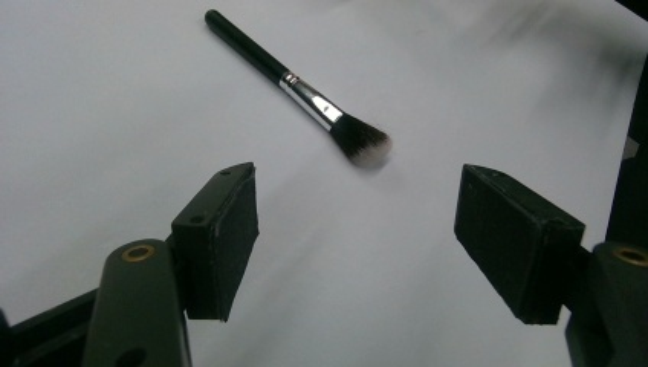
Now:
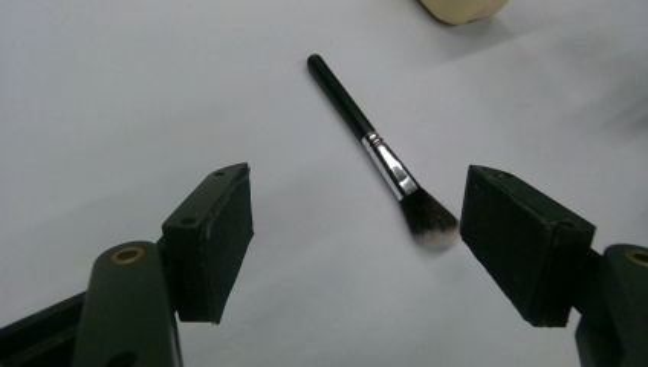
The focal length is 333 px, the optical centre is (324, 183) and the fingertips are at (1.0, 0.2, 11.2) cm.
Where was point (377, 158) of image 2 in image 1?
[300, 98]
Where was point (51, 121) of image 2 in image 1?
out of view
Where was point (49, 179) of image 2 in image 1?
out of view
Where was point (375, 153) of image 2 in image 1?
[296, 93]
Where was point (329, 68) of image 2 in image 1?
[228, 20]
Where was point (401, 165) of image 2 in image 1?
[321, 97]
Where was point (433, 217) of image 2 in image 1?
[362, 135]
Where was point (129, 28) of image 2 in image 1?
out of view
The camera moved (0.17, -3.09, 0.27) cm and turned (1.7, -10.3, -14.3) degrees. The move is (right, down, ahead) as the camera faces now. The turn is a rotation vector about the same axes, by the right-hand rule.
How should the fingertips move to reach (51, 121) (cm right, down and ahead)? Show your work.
In image 1: out of view, so can't triangulate
Depth by eye ~ 18.2 cm
Right of the camera ~ -15.1 cm
Down from the camera ~ -3.4 cm
Offset = (right, down, depth) - fingertips = (-15.1, -3.4, 18.2) - (1.0, 0.2, 11.2) = (-16.1, -3.6, 7.0) cm
Between the fingers? no
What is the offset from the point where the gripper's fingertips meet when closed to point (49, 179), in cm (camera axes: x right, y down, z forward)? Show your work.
In image 1: out of view, so can't triangulate
Depth by eye ~ 16.8 cm
Right of the camera = (x - centre x) * depth / focal length = (49 - 324) * 16.8 / 333 = -13.9 cm
Down from the camera = (y - centre y) * depth / focal length = (179 - 183) * 16.8 / 333 = -0.2 cm
Offset = (right, down, depth) - fingertips = (-13.9, -0.2, 16.8) - (1.0, 0.2, 11.2) = (-14.9, -0.4, 5.6) cm
Between the fingers? no
